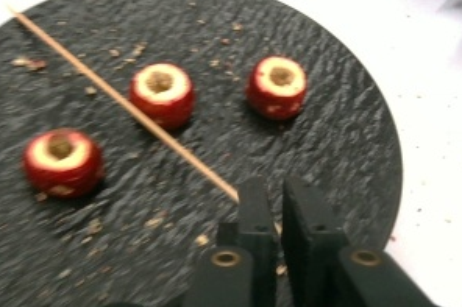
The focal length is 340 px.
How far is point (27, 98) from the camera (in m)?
0.157
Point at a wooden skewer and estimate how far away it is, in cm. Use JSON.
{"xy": [145, 120], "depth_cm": 15.7}
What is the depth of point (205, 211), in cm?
14.8
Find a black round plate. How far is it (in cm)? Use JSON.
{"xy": [47, 259], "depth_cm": 12.3}
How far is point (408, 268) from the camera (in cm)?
15.7
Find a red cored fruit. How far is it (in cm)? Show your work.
Pixel: (63, 156)
Edge pixels: (63, 128), (63, 197)
Apparent size = 197 - 128 = 69 px
Real size: about 2.8 cm
Distance = focal length * real size / apparent size = 340 * 2.8 / 69 = 13.8 cm
